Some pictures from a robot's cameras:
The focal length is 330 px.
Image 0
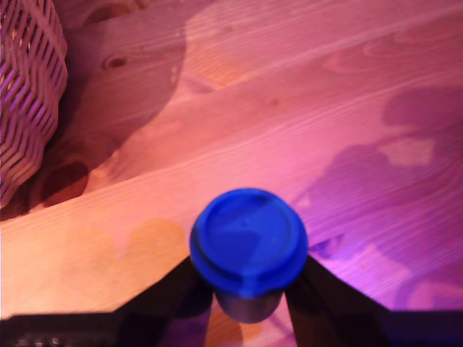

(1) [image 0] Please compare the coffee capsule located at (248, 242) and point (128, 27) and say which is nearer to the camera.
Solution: The coffee capsule located at (248, 242)
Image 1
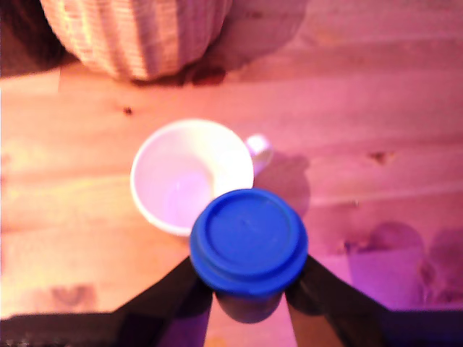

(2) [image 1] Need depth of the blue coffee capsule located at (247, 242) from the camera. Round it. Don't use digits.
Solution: Three inches
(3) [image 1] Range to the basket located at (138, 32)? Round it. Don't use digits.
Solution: Eleven inches
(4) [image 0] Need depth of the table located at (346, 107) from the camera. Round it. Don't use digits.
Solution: Ten inches
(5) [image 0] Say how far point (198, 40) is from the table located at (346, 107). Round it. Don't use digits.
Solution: Five inches
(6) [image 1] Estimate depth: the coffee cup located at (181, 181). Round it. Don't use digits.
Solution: Twelve inches
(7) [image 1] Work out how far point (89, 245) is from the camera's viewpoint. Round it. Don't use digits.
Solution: Eleven inches
